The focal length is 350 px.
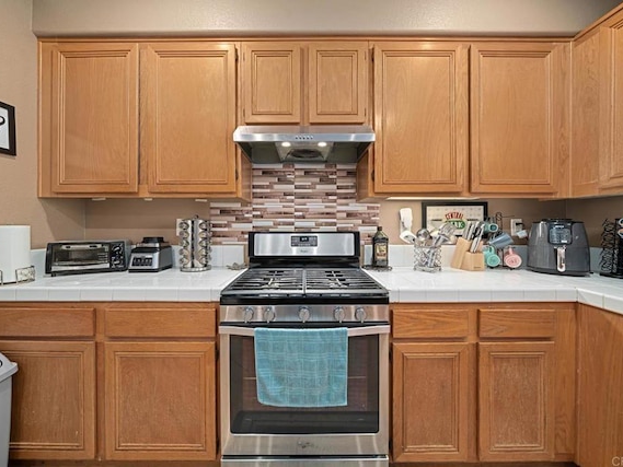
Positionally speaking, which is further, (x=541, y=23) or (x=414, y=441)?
(x=541, y=23)

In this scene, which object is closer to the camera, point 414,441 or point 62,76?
point 414,441

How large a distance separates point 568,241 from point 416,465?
139 centimetres

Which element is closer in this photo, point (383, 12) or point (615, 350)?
point (615, 350)

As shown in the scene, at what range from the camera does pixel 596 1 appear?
1937 mm

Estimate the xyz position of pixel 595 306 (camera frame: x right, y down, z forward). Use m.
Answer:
(1.19, 0.31, 1.51)

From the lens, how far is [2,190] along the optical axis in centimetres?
173

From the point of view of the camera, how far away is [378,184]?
76.5 inches

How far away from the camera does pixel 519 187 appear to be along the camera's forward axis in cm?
196

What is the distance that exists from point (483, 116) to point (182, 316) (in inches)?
73.3

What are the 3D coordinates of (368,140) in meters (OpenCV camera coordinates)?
(0.28, -0.47, 1.77)

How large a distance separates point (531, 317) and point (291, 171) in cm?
153

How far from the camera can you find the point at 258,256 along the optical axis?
2181 mm

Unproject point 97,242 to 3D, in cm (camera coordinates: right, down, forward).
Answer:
(-123, 5, 200)

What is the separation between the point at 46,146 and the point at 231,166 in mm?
1049

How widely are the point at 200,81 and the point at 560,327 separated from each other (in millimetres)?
2154

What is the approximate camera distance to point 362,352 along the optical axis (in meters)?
1.56

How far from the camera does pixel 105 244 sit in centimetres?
202

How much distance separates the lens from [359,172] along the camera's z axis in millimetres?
2220

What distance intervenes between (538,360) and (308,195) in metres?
1.50

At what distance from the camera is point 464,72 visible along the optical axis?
193 centimetres
